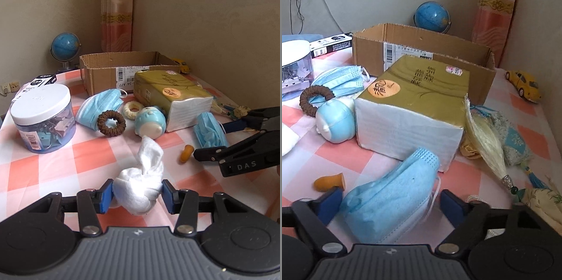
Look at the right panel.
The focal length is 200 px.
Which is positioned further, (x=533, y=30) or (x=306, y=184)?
(x=533, y=30)

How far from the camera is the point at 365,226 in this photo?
117 millimetres

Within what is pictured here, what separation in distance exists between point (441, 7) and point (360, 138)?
104.7 centimetres

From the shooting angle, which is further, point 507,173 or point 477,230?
point 507,173

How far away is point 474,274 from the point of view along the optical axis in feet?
0.145

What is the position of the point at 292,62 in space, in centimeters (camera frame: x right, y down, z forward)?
(-17.4, -11.0, 21.3)

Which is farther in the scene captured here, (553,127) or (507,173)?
(553,127)

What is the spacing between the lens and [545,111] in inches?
13.49

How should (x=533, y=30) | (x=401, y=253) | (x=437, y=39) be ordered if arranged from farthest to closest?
1. (x=533, y=30)
2. (x=437, y=39)
3. (x=401, y=253)

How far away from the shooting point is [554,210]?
137 millimetres

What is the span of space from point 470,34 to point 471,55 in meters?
0.933

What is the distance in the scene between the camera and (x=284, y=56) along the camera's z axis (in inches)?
8.17

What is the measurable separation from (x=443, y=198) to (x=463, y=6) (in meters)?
1.248

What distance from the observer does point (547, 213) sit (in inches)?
5.32

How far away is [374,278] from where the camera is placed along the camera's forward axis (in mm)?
42

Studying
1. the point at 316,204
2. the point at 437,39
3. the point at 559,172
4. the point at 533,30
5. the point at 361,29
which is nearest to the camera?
the point at 316,204

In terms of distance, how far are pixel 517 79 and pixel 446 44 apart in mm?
171

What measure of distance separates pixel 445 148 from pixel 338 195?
94 mm

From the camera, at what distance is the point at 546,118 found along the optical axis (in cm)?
32.8

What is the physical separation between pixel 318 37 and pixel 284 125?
0.848 metres

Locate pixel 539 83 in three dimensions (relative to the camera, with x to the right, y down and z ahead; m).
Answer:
(0.283, -0.133, 0.394)

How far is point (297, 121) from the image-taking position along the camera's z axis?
0.210 meters

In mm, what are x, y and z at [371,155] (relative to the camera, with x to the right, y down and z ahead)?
(-51, 15, 193)
